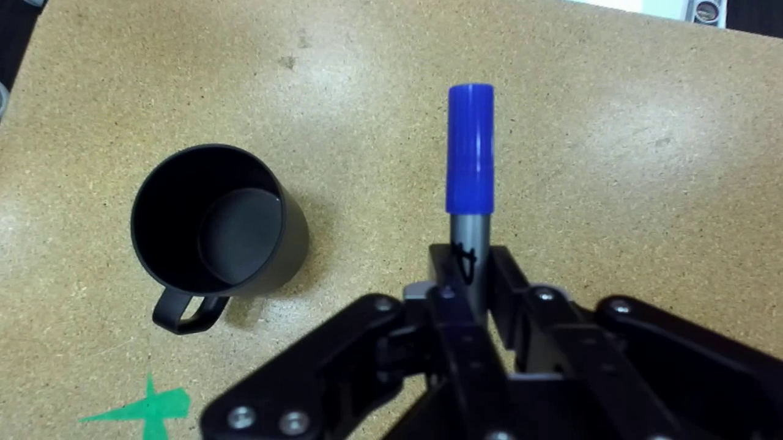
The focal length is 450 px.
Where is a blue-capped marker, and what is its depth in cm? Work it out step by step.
Position in the image: (471, 96)
Edge pixels: (446, 203), (493, 203)
Apparent size = 493 - 446 = 47 px
True size ≈ 1.7 cm
Depth = focal length × true size / apparent size = 450 × 1.7 / 47 = 16.3 cm
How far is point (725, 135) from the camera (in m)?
0.351
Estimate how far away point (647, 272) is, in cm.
32.7
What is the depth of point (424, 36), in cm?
37.3
